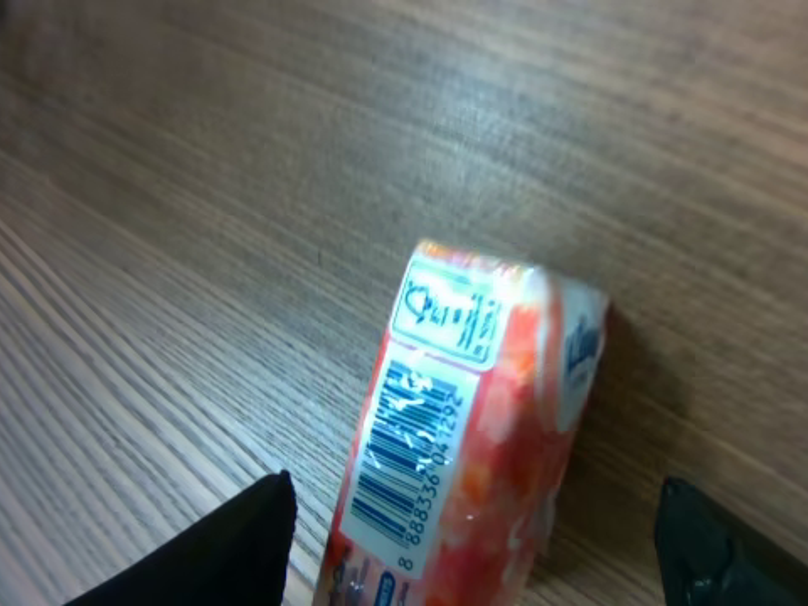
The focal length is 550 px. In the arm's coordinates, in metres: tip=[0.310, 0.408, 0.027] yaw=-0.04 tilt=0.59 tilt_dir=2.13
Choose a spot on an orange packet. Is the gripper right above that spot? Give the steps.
Orange packet: at (467, 396)
Where the gripper would land: (473, 501)
Offset right in the picture ≈ 0.006 m
Offset up in the picture ≈ 0.020 m
Picture right, in the arm's axes = (cos(yaw), sin(yaw)) = (cos(-0.04), sin(-0.04)) = (0.999, -0.040)
Picture up, in the arm's axes = (-sin(yaw), cos(yaw)) = (0.040, 0.999)
Move = offset right × picture right + offset up × picture up = 0.006 × (0.999, -0.040) + 0.020 × (0.040, 0.999) = (0.007, 0.020) m
New position = tip + move = (0.310, 0.408) + (0.007, 0.020) = (0.317, 0.428) m
Length of the move = √(0.007² + 0.020²) = 0.021 m
Lined up (within 0.02 m)? 0.021 ≥ 0.02, so no
